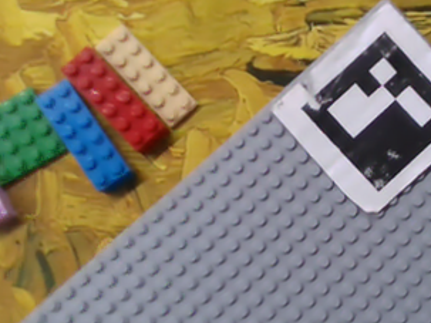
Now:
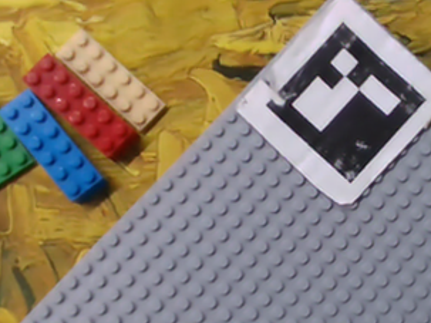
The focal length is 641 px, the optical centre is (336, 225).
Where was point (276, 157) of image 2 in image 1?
[307, 160]
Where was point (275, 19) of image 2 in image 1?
[311, 26]
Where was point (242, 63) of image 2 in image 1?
[275, 67]
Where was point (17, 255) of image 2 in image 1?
[42, 239]
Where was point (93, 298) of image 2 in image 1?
[115, 284]
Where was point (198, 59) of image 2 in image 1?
[233, 60]
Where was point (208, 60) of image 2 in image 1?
[242, 62]
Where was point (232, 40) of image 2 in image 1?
[267, 44]
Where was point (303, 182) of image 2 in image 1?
[331, 187]
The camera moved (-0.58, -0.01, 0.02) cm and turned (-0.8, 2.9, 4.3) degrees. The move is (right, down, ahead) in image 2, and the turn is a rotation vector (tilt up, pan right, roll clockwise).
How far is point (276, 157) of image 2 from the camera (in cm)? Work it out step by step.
Match in image 1: (307, 160)
Lens distortion: small
Without the rotation = (307, 160) rotated by (0.8, -2.9, -4.3) degrees = (269, 154)
Parallax in x = 269 − 276 = -7 px, too small to triangulate
Depth by eye ≈ 28.2 cm
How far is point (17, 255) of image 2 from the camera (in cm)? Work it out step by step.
Match in image 1: (42, 239)
Lens distortion: small
Without the rotation = (42, 239) rotated by (0.8, -2.9, -4.3) degrees = (4, 254)
Parallax in x = 4 − 17 = -13 px
Pixels from centre = 4 − 336 = -332 px
Depth = (focal length × move right − pixels from centre × move ahead) / parallax = (641 × (-0.58) − (-332) × 0.02) / (-13) = (-371.78 − (-6.64)) / (-13) = -365.14 / (-13) = 28.1 cm
